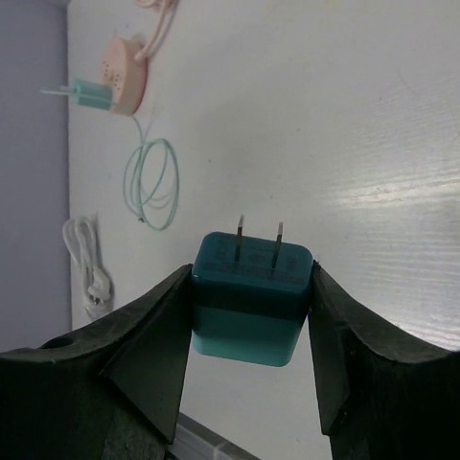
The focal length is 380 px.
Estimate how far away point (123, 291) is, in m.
0.556
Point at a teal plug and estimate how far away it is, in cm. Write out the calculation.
Pixel: (251, 282)
Opposite edges: (192, 280), (308, 300)
Span in pixels = sqrt((308 - 192)^2 + (300 - 280)^2) = 118 px
Physical span: about 3.9 cm
Distance from the camera = focal length * physical span / span in pixels = 380 * 3.9 / 118 = 12.6 cm
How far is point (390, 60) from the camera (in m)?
0.241
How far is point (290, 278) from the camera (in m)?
0.124
